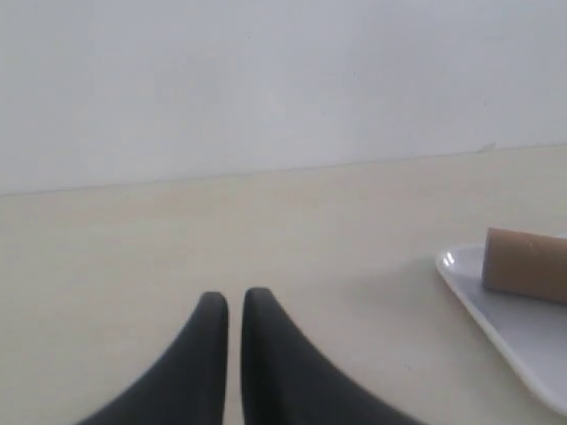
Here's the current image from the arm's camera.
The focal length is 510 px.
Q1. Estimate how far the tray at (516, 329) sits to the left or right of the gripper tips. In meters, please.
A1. right 0.213 m

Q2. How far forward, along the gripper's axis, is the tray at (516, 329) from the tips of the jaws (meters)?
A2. 0.234 m

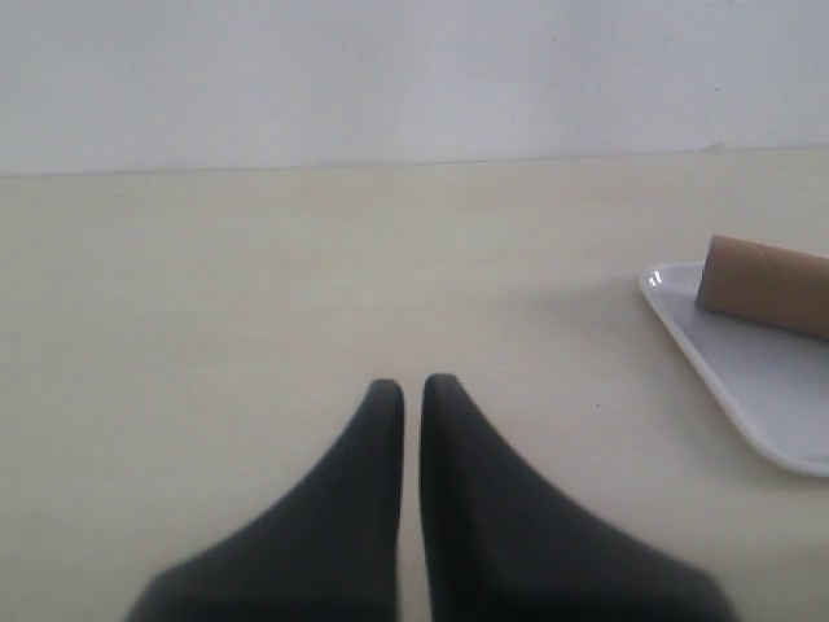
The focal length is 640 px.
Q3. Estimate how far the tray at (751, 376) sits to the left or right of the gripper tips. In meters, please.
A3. right 0.203 m

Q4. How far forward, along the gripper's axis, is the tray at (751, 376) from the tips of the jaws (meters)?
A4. 0.242 m

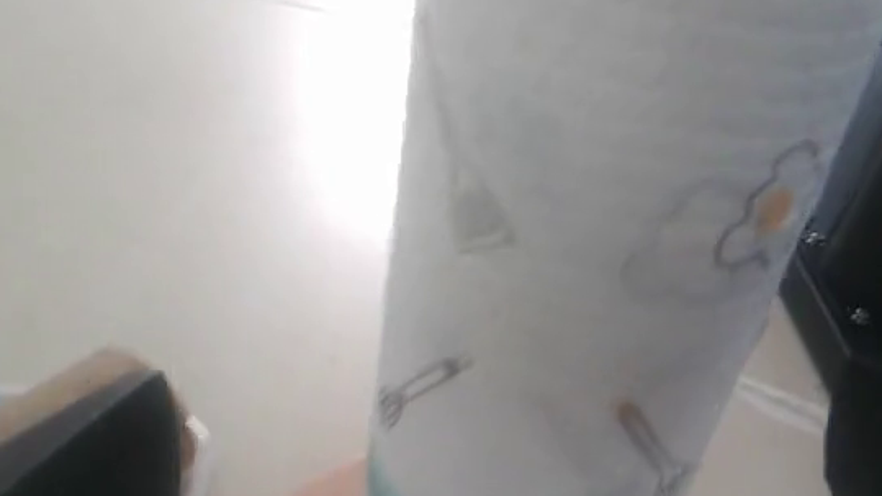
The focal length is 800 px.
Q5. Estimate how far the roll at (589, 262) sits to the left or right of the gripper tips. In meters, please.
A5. right 0.012 m

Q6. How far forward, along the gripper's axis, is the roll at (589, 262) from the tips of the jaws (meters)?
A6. 0.018 m

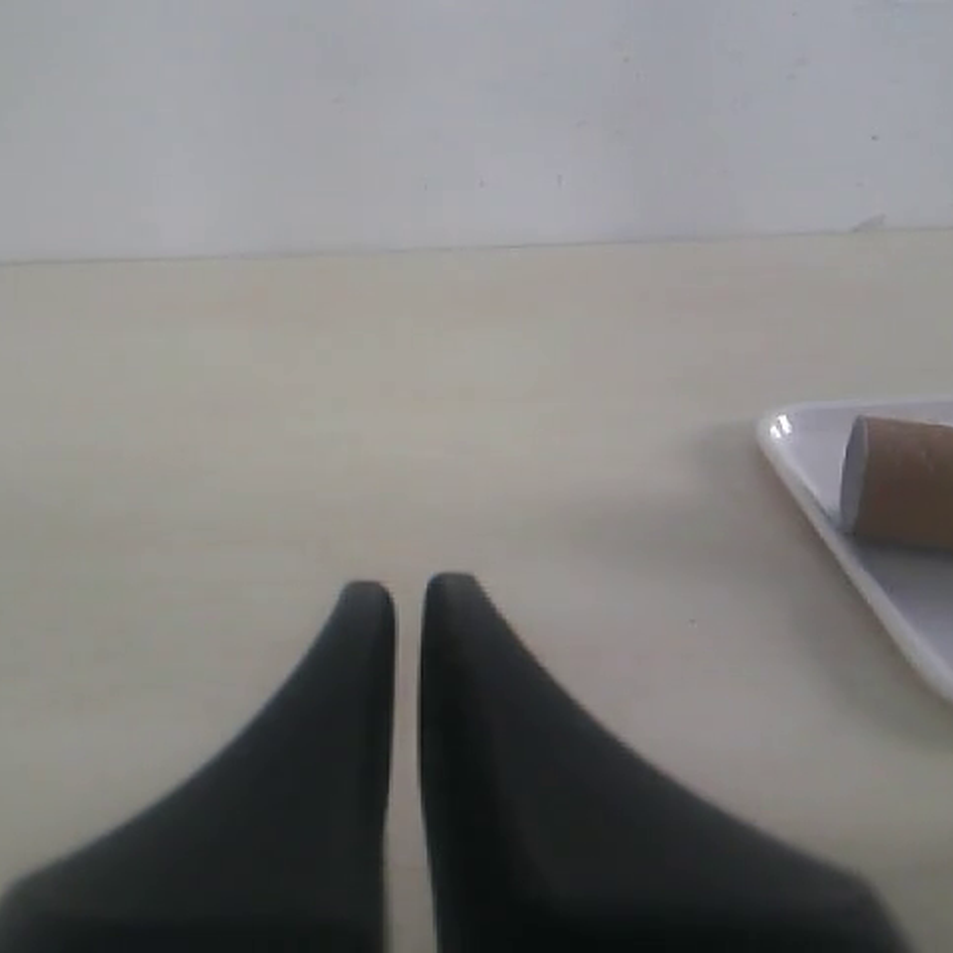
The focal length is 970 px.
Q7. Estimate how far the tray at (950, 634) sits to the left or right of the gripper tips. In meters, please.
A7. right 0.197 m

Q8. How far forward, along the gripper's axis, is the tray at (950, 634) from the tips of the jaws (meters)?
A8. 0.212 m

